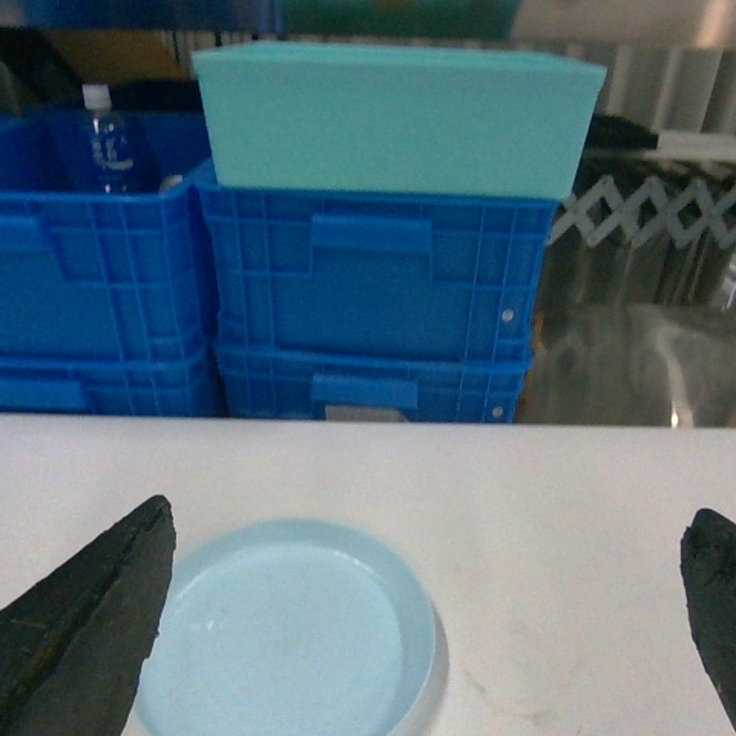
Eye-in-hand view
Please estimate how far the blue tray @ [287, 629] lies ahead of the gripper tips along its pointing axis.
177 mm

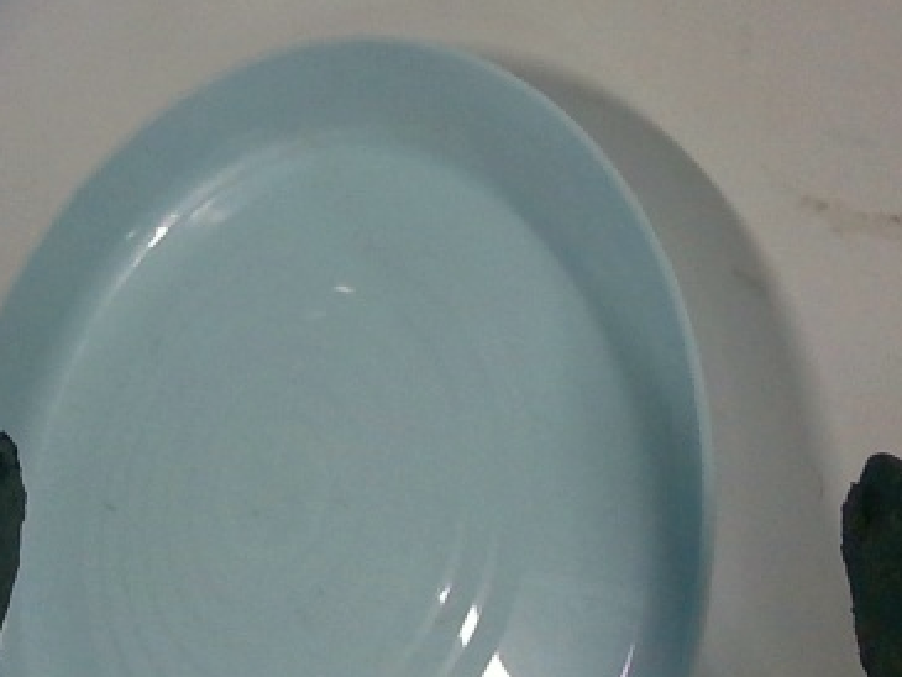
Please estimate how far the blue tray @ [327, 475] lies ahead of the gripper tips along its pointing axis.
67 mm

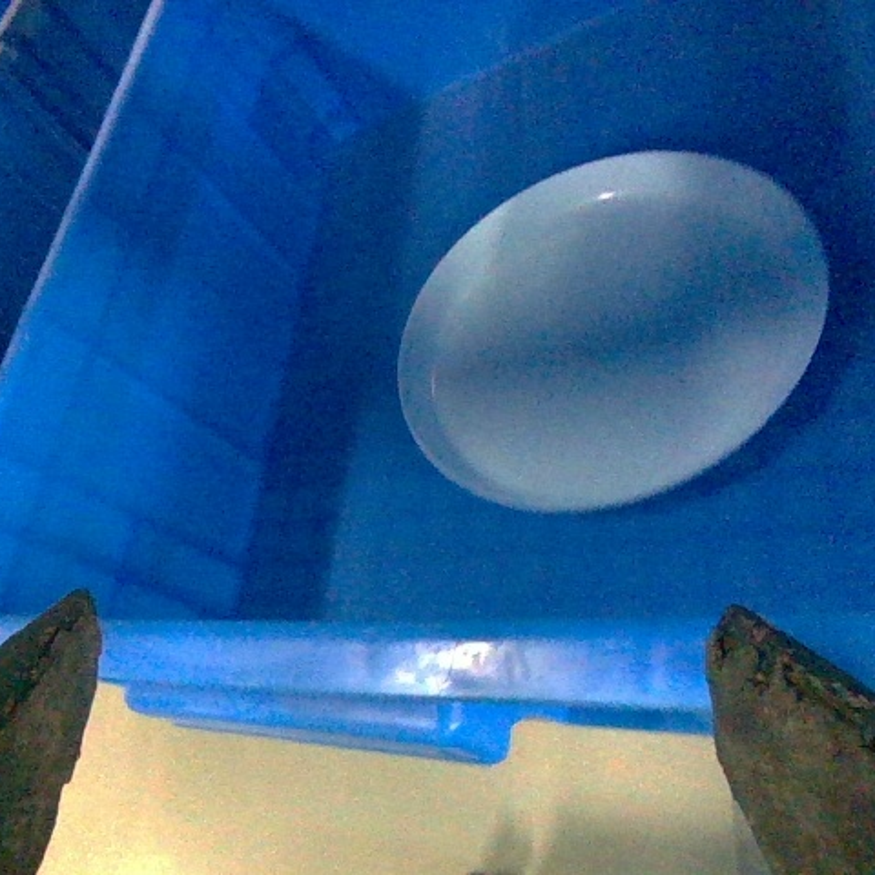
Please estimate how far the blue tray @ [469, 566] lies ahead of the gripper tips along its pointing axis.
193 mm

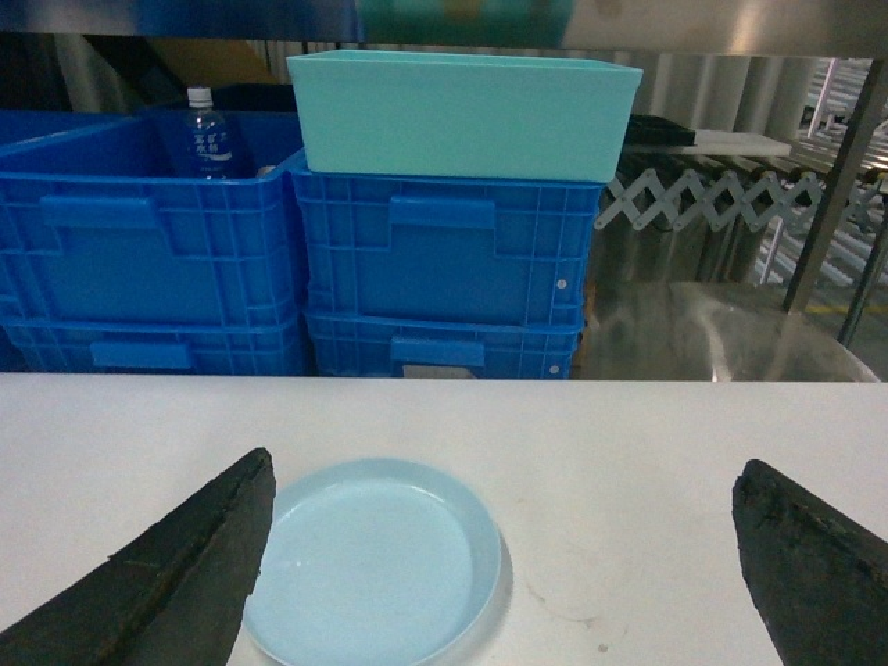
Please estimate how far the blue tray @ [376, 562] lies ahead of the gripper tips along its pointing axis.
183 mm

